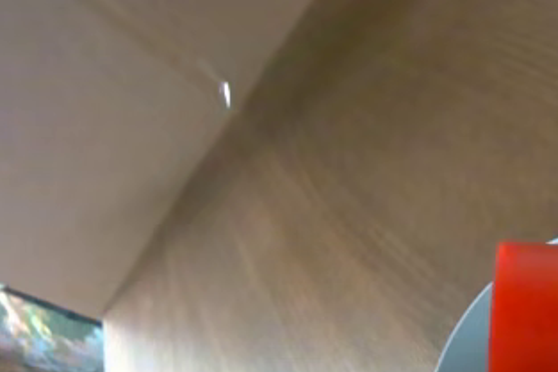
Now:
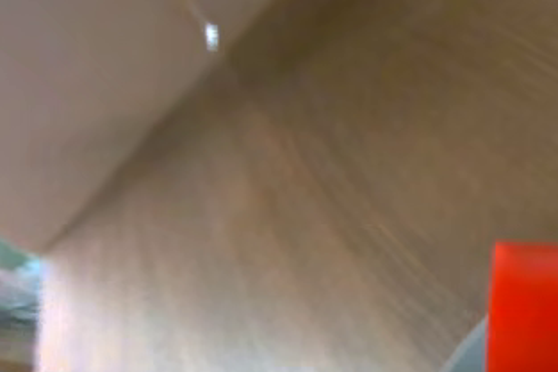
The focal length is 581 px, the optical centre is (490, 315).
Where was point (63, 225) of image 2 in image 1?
[117, 286]
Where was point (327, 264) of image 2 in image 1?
[348, 283]
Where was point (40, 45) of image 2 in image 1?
[78, 126]
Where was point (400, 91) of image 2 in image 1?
[397, 114]
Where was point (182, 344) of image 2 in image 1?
out of view
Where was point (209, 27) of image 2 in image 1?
[223, 86]
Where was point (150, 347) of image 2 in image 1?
out of view
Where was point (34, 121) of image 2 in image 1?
[81, 196]
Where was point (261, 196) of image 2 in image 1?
[284, 232]
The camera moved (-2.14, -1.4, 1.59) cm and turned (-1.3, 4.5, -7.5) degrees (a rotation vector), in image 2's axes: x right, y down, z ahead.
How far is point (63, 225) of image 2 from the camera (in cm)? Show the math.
Match in image 1: (117, 286)
Lens distortion: too large to triangulate
Depth: about 82.4 cm
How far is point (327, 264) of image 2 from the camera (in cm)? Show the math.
Match in image 1: (348, 283)
Lens distortion: small
Corrected for the turn = (348, 283) rotated by (1.3, -4.5, 7.5) degrees = (305, 247)
Disparity in x = 305 - 327 = -22 px
Pixels from centre = 305 - 490 = -185 px
Depth = (focal length * move right - pixels from centre * move ahead) / disparity = (581 * (-2.14) - (-185) * 1.59) / (-22) = (-1243.34 - (-294.15)) / (-22) = -949.19 / (-22) = 43.1 cm
